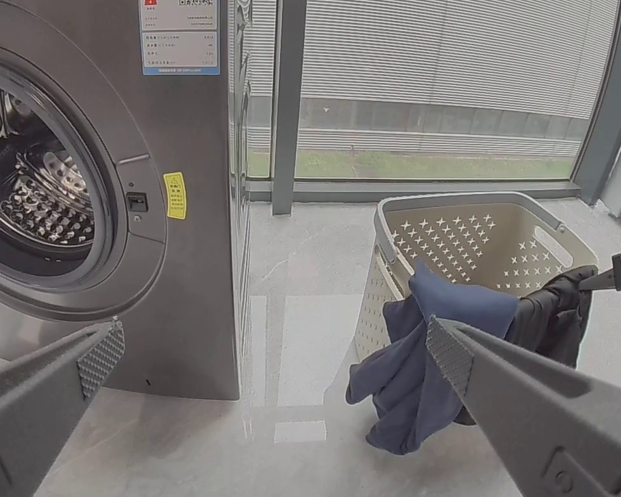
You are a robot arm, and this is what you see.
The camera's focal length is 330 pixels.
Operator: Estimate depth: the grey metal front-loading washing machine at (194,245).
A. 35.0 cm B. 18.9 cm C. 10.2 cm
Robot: A
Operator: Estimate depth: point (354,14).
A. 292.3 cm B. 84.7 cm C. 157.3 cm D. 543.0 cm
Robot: B
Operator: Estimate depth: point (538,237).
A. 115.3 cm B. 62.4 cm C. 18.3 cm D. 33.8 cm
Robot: B
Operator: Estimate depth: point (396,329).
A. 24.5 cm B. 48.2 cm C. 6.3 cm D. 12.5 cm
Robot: B
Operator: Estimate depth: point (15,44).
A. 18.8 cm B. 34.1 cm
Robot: A
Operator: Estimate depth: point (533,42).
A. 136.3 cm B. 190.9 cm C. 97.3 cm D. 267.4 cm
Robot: C
